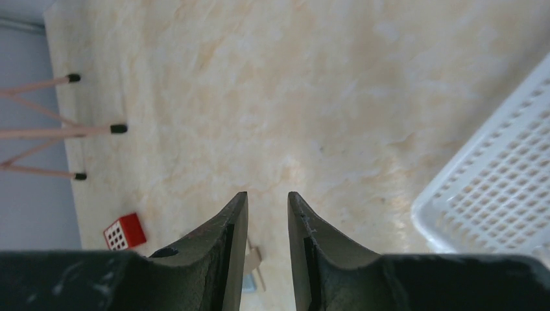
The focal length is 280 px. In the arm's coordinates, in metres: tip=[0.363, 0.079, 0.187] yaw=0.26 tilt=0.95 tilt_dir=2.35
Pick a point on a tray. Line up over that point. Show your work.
Tray: at (493, 194)
Spot straight below the gripper: (365, 166)
Offset right in the picture ≈ 0.106 m
Offset up in the picture ≈ -0.016 m
Picture right, in the arm's axes = (cos(yaw), sin(yaw)) = (cos(0.26), sin(0.26)) = (0.966, 0.257)
Picture up, in the arm's axes = (-sin(yaw), cos(yaw)) = (-0.257, 0.966)
Move = offset right × picture right + offset up × picture up = 0.106 × (0.966, 0.257) + (-0.016) × (-0.257, 0.966) = (0.107, 0.012) m
Goal = tip + move = (0.363, 0.079) + (0.107, 0.012) = (0.470, 0.091) m
Length of the move = √(0.107² + 0.012²) = 0.108 m
Already lined up (within 0.02 m)? 0.108 ≥ 0.02, so no
